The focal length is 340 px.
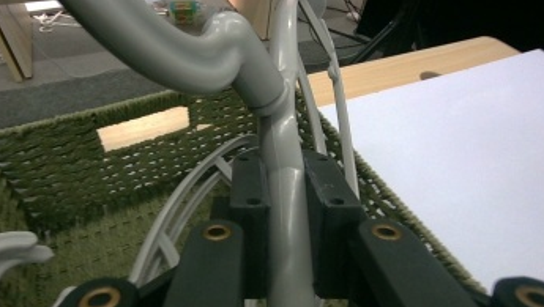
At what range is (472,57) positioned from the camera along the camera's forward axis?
2.192ft

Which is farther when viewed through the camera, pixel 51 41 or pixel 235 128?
pixel 51 41

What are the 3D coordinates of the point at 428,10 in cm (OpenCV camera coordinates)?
(65.6, -60.7, 148.1)

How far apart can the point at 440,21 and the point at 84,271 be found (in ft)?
5.215

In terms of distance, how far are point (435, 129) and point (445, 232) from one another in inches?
6.62

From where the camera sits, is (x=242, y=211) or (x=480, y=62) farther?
(x=480, y=62)

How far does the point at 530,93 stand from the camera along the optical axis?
574 mm

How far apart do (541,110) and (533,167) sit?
143mm

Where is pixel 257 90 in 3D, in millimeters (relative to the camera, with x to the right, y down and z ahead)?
(-4, -16, 89)

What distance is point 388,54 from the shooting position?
1.617 meters

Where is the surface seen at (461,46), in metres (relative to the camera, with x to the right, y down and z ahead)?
(0.375, -0.214, 0.700)

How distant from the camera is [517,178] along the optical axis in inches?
17.29

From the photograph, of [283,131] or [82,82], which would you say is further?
[82,82]

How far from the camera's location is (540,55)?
666 mm

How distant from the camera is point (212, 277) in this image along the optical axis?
5.9cm

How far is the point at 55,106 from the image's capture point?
1.384 metres

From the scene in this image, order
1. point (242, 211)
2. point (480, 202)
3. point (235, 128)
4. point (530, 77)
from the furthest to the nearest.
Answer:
point (530, 77), point (480, 202), point (235, 128), point (242, 211)

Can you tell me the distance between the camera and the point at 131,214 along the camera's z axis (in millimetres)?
331

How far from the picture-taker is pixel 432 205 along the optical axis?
39.4 centimetres

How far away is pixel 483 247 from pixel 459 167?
4.38 inches

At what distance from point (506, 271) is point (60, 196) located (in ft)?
1.424

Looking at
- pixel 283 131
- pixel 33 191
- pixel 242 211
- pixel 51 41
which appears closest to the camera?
pixel 242 211

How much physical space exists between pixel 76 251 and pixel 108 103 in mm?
1296
